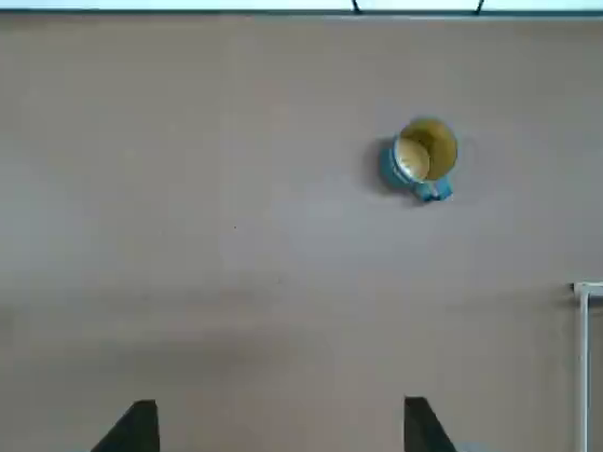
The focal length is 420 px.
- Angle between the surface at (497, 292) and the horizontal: 0°
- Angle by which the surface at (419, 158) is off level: 2°
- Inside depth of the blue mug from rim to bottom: 0.079m
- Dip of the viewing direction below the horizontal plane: 87°
